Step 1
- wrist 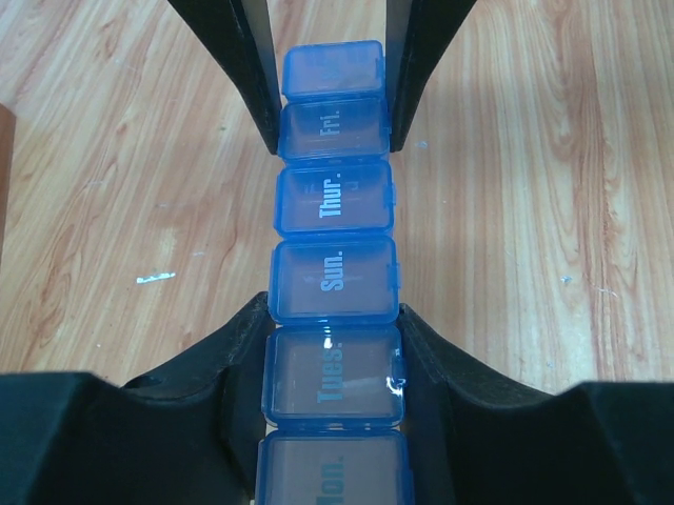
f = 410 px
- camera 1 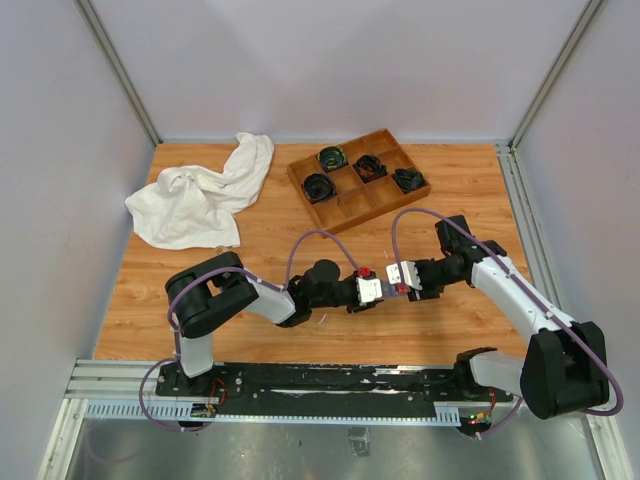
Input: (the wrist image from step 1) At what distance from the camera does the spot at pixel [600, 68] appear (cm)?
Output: around 21.7 centimeters
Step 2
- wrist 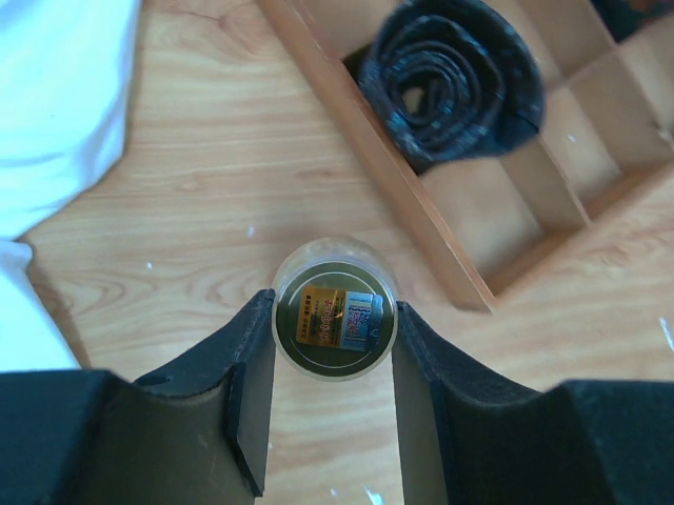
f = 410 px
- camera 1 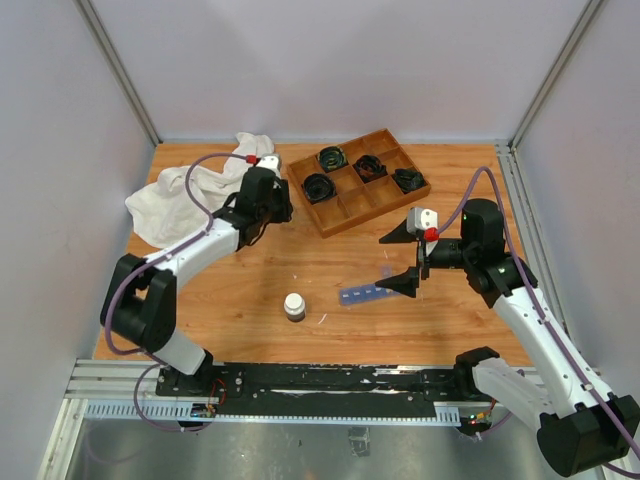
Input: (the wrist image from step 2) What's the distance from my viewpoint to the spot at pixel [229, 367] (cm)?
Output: around 8.3 centimeters
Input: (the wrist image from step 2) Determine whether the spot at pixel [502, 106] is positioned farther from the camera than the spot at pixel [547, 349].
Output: no
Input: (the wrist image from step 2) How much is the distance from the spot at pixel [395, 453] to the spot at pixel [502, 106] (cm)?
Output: around 22.5 centimeters
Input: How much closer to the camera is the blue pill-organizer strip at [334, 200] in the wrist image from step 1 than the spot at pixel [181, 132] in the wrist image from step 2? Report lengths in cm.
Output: 12.6 centimeters
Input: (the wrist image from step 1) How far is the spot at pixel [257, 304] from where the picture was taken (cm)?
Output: around 12.4 centimeters
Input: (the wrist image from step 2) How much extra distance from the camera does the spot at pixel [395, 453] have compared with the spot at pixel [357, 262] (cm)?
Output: around 14.0 centimeters
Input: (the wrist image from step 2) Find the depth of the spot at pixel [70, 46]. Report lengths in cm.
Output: around 23.1 centimeters
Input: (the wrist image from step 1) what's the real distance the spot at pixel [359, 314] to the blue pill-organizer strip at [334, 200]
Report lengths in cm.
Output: around 3.9 centimeters
